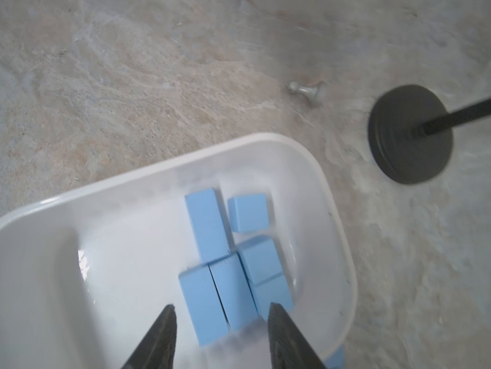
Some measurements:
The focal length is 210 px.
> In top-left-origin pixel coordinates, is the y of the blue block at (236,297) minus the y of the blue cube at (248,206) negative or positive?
positive
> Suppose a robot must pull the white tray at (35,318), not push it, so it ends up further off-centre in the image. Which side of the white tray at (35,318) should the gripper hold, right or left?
left
